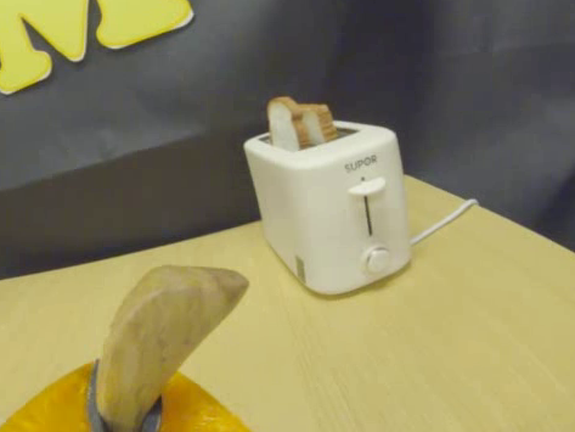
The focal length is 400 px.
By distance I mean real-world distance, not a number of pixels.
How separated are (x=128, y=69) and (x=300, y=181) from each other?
34.6 cm

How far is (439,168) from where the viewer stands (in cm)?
64.7

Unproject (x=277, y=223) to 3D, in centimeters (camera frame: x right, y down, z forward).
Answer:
(-1.1, 0.9, 45.4)

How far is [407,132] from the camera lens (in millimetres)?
618

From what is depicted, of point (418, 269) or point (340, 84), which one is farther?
point (340, 84)

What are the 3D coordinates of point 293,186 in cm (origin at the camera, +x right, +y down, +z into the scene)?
(0.6, -3.1, 37.6)

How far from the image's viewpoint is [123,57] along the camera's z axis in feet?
1.675

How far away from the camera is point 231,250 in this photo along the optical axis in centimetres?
56.0

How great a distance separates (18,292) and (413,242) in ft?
1.943

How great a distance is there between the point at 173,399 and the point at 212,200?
0.525 m

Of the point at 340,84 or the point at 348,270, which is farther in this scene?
the point at 340,84

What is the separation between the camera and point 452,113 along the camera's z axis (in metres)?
0.611

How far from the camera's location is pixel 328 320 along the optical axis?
0.368 meters

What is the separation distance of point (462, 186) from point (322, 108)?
36.7cm

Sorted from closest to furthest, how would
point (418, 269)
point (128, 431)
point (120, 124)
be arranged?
point (128, 431) < point (418, 269) < point (120, 124)

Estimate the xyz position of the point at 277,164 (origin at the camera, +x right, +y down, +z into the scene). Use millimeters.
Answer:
(-8, -55, 387)

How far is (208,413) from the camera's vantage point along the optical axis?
0.102m

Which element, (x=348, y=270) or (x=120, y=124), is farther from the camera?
(x=120, y=124)

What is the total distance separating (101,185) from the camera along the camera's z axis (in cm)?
57.8

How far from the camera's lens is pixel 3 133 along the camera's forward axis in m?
0.525

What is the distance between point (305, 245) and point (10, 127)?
0.518 metres

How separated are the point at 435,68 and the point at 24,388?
2.404 feet

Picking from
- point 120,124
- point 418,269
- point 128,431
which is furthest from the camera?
point 120,124
